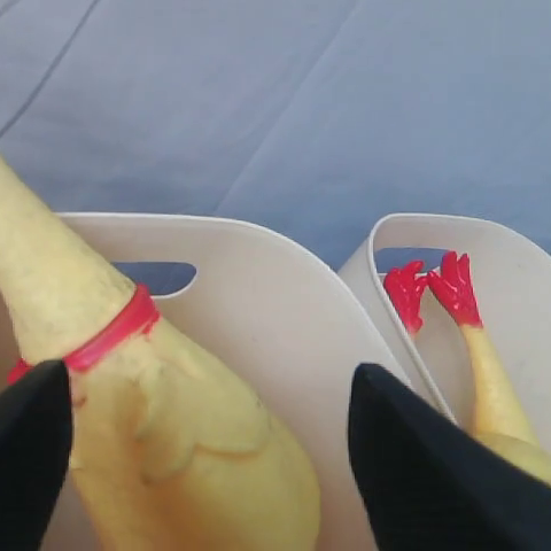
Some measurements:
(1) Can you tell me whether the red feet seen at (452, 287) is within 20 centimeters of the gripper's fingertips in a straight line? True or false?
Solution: False.
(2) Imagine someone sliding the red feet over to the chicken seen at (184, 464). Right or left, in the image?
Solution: Left.
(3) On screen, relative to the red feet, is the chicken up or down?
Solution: Down.
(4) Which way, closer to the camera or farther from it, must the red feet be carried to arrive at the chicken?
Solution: Closer.
